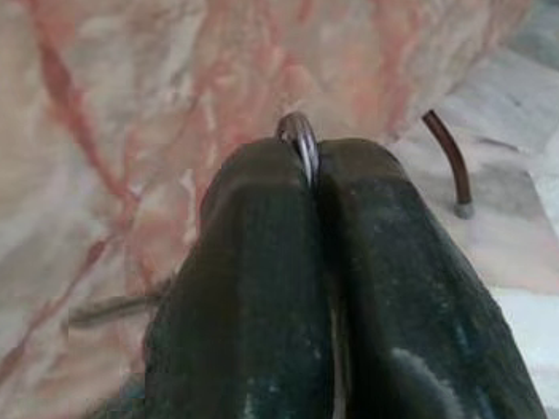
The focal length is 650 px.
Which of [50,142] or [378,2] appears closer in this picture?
[50,142]

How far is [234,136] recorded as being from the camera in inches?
19.57

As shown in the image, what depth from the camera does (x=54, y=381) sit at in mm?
471

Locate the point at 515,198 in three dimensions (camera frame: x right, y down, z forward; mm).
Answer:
(365, -18, 1004)

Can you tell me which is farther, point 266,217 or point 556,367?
point 556,367

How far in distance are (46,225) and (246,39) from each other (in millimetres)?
185

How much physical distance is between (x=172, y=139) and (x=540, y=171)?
774 mm

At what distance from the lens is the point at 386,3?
58.5 cm

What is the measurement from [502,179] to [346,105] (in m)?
0.50

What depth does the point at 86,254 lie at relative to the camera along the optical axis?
0.43m

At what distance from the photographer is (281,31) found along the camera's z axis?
478 mm

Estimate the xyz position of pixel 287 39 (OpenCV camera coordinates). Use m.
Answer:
(0.006, -0.132, 0.490)

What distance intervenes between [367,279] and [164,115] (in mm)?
377

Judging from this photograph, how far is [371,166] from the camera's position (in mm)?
80

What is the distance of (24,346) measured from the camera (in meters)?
0.43

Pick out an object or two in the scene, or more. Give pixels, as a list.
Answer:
- small metal ring [297,134]

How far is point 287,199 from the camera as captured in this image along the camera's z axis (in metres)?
0.07

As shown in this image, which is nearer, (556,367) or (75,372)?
(75,372)
